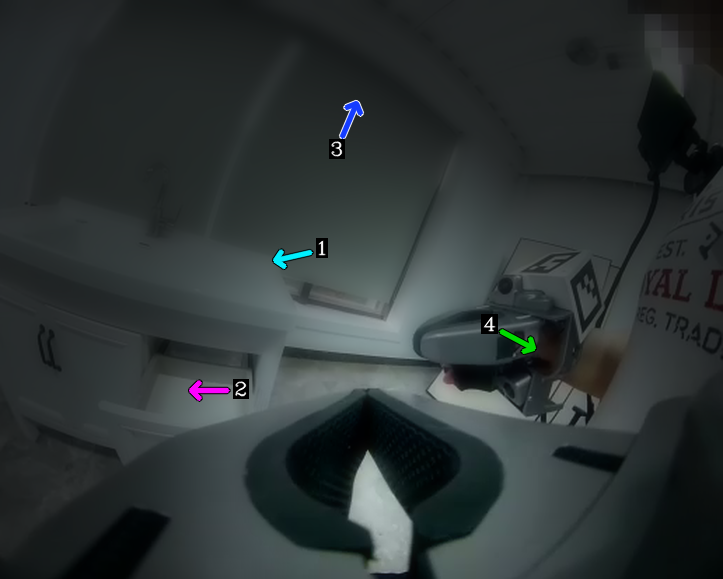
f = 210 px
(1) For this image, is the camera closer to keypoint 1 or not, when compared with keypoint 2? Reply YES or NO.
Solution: NO
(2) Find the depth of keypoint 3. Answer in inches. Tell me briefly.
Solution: It's about 56.6 in away.
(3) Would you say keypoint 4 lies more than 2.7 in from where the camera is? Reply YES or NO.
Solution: YES
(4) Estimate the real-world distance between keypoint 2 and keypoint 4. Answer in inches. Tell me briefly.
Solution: Somewhere around 27.2 in.
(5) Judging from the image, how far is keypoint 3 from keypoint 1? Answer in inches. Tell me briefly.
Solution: Somewhere around 62.0 in.
